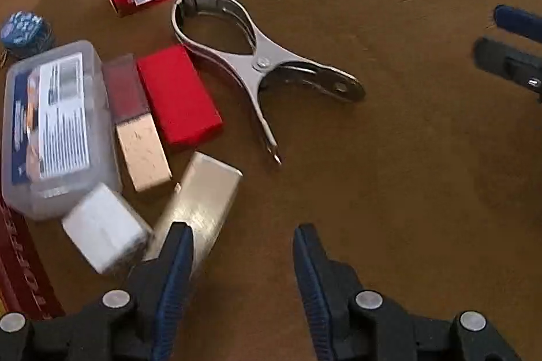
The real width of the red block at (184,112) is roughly 0.029 metres.
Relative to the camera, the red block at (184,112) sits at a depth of 0.179 metres.
